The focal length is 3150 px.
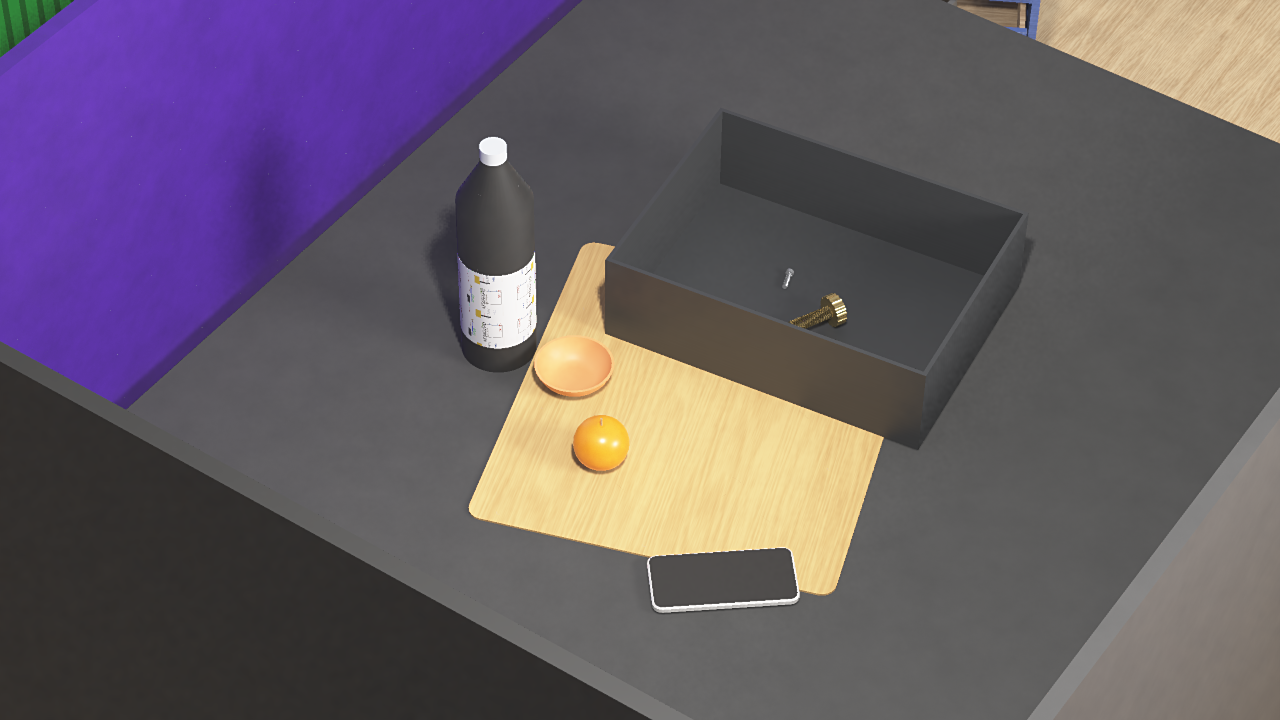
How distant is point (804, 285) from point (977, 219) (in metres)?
0.219

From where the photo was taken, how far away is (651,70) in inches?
158.55

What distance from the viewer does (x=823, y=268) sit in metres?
3.765

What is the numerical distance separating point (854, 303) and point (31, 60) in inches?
40.98

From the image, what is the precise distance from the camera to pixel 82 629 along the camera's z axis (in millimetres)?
3190

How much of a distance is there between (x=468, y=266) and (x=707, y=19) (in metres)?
0.712

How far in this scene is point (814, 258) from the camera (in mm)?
3777

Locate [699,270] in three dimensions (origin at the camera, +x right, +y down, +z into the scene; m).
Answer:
(0.071, -0.107, 3.761)

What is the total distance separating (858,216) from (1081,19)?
1.624m

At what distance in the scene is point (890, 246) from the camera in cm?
379.3

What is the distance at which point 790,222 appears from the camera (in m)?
3.821

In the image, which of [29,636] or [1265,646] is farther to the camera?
[1265,646]

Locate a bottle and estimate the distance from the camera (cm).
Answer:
(496, 263), 352.1 cm

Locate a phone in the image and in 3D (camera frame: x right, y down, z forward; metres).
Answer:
(722, 580), at (0.089, 0.239, 3.413)

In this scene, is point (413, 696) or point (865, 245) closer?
point (413, 696)

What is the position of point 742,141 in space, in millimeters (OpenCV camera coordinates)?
(124, -264, 3803)

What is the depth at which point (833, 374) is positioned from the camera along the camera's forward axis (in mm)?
3547

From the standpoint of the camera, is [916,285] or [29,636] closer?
[29,636]

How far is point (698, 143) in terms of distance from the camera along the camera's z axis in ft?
12.289
